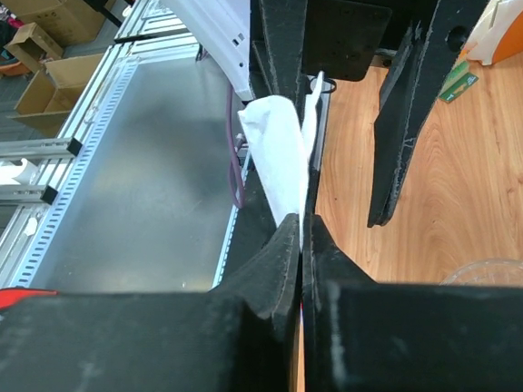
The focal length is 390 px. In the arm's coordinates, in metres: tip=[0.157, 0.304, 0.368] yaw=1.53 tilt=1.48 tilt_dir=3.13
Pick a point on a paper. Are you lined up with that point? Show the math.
Paper: at (281, 143)
Spot straight below the gripper: (372, 367)
Error right in the image ≈ 0.005 m (measured parallel to the ground, though from here the point appears left of the landing spot)
Error up in the image ≈ 0.018 m
Image right, in the arm's axes = (cos(yaw), sin(yaw)) = (cos(1.53), sin(1.53)) = (0.041, 0.999)
Image up, in the arm's axes = (-sin(yaw), cos(yaw)) = (-0.999, 0.041)
Move = error right · image right + error up · image up = 0.005 · (0.041, 0.999) + 0.018 · (-0.999, 0.041) = (-0.018, 0.006) m
Target = tip + move = (0.157, 0.304) + (-0.018, 0.006) = (0.139, 0.310) m
Length of the move = √((-0.018)² + 0.006²) = 0.019 m
Lined up (within 0.02 m)? 0.019 < 0.02, so yes
